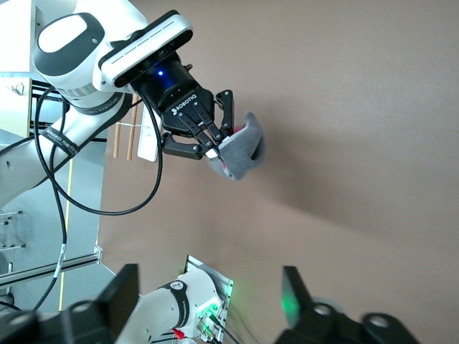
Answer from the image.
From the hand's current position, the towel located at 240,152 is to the right.
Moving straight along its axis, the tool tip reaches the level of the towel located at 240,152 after 24.0 cm.
